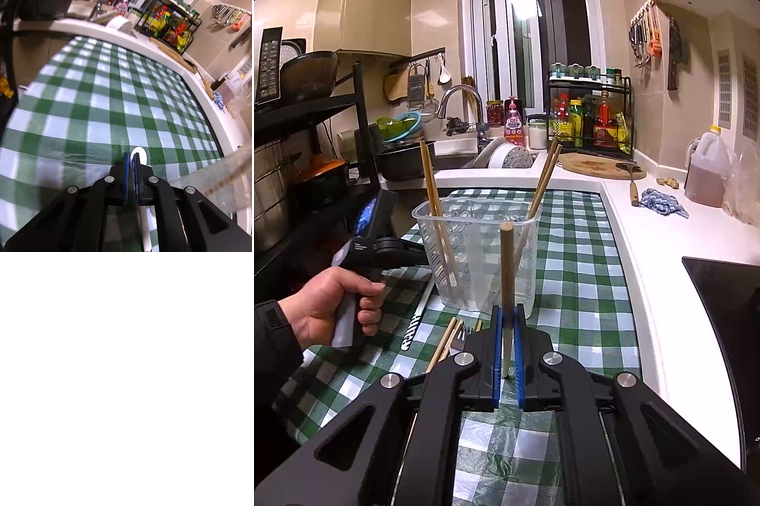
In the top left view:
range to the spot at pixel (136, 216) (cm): 11
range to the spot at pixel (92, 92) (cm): 19
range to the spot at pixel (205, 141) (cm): 28
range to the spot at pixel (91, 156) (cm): 13
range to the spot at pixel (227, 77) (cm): 48
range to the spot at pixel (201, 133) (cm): 29
